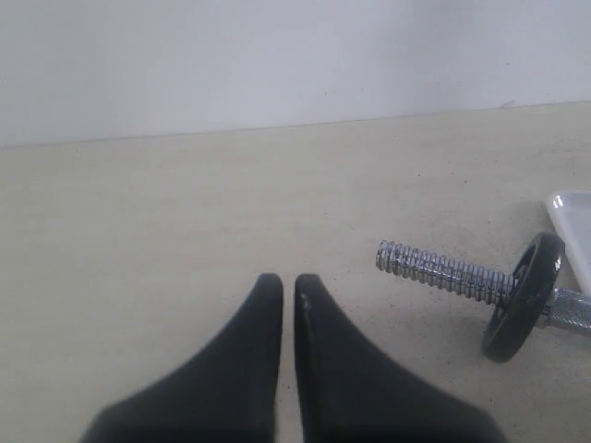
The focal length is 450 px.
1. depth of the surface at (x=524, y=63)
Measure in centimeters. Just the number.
63.5
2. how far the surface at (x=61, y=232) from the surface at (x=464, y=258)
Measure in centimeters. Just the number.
40.0
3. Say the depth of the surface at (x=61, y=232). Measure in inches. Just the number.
18.7
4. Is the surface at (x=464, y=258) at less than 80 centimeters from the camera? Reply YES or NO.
YES
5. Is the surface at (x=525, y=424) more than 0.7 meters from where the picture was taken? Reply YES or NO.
NO
